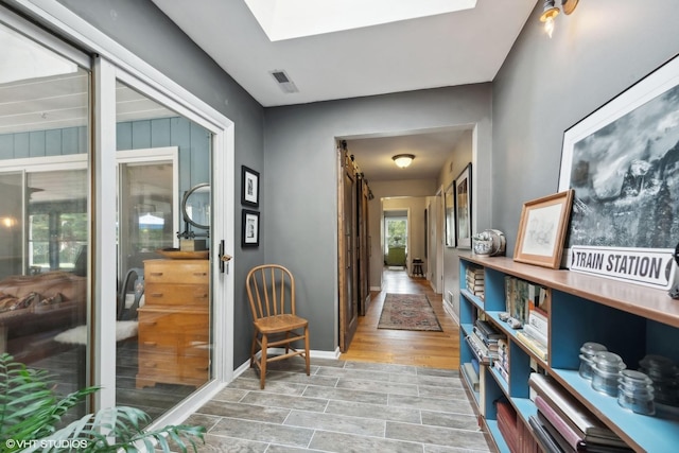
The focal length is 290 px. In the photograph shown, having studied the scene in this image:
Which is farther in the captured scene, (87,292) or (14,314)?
(87,292)

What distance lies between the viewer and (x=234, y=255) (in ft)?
8.14

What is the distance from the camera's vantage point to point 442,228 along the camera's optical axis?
538 cm

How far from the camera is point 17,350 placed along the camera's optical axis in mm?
1152

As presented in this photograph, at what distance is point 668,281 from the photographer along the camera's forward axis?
30.0 inches

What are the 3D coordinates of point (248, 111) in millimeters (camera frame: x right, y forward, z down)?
(-839, 2715, -1060)

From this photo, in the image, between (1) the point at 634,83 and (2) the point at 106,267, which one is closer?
(1) the point at 634,83

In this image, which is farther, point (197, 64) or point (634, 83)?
point (197, 64)

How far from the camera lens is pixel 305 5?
1.93 m

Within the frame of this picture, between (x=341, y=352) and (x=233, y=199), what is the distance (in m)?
1.81

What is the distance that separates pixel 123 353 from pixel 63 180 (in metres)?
0.94

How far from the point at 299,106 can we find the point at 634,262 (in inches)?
109

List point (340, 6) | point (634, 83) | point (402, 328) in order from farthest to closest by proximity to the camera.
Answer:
1. point (402, 328)
2. point (340, 6)
3. point (634, 83)

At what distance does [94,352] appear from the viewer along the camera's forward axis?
1387mm

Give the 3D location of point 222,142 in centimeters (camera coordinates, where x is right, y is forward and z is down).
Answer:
(-94, 236, -67)

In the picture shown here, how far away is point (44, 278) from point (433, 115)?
2821 mm

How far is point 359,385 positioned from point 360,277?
2.14 meters

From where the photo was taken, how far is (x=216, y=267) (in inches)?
90.9

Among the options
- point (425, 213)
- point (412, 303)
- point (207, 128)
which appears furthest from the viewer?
point (425, 213)

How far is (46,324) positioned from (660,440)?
2026 millimetres

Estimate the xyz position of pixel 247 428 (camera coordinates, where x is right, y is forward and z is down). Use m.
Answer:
(-0.57, 1.81, 1.24)

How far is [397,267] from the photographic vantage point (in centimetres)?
1126

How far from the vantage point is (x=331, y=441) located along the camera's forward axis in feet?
5.51
